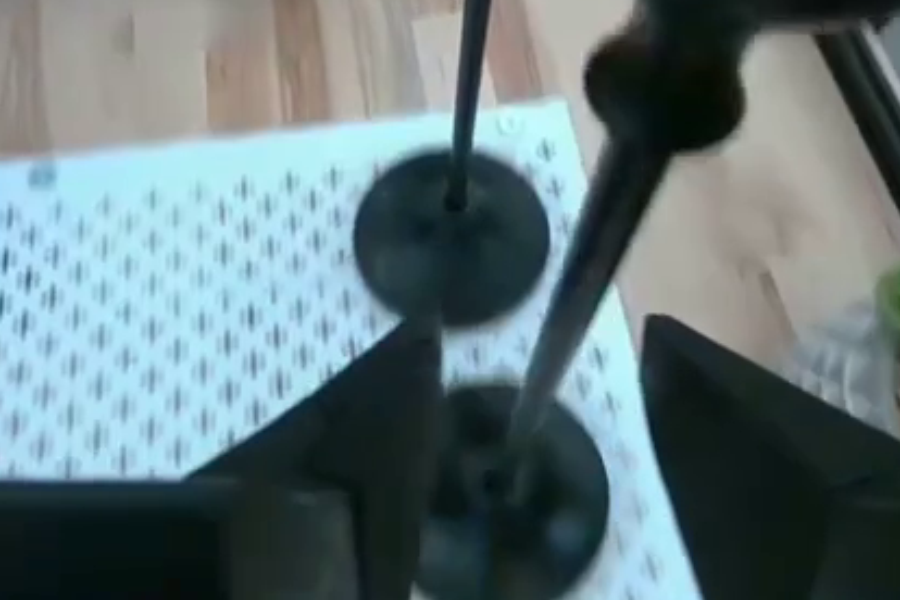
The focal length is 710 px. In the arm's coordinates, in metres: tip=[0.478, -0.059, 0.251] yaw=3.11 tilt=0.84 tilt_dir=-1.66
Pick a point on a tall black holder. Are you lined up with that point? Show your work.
Tall black holder: at (448, 218)
Where the gripper would land, going straight down: (492, 450)
Gap right in the image ~ -0.014 m
Gap up in the image ~ 0.077 m
Image right, in the arm's axes = (cos(yaw), sin(yaw)) = (cos(3.11), sin(3.11)) = (-1.000, 0.032)
Image up, in the arm's axes = (-sin(yaw), cos(yaw)) = (-0.032, -1.000)
Move = gap right * image right + gap up * image up = -0.014 * (-1.000, 0.032) + 0.077 * (-0.032, -1.000) = (0.012, -0.077) m
New position = tip + move = (0.478, -0.059) + (0.012, -0.077) = (0.490, -0.136) m
Length of the move = sqrt(0.012**2 + (-0.077)**2) = 0.078 m
Lined up (within 0.02 m)? 0.078 >= 0.02, so no
